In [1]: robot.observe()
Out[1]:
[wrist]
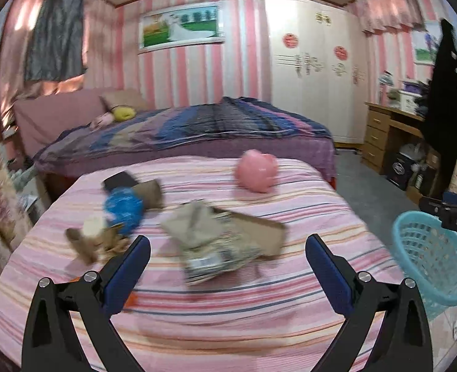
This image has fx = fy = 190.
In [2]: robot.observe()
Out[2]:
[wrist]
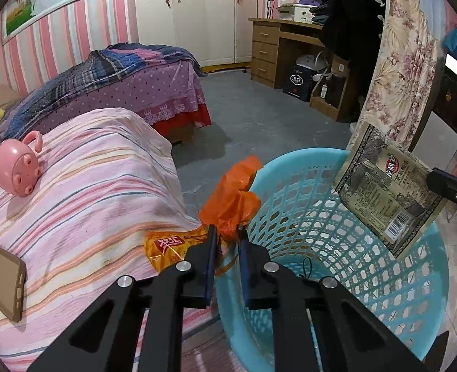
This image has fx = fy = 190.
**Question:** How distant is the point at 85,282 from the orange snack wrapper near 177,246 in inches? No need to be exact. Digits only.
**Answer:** 3

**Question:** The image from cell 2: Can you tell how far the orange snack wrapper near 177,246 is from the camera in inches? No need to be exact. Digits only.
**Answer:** 4

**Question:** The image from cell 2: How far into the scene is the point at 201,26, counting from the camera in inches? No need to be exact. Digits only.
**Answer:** 63

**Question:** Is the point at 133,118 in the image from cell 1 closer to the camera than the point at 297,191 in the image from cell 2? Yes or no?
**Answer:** No

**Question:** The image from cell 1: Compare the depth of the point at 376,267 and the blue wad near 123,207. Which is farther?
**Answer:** blue wad near 123,207

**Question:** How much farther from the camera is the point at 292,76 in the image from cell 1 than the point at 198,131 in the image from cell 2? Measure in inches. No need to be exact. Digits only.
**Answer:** 33

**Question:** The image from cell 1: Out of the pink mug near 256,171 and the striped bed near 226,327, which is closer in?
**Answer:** striped bed

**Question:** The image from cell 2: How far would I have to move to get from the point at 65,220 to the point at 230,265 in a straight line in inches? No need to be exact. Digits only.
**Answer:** 6

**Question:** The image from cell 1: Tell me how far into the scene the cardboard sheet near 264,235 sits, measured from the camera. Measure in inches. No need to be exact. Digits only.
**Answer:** 11

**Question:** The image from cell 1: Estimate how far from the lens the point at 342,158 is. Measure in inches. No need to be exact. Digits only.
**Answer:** 79

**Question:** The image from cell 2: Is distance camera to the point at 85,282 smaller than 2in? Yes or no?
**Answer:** No

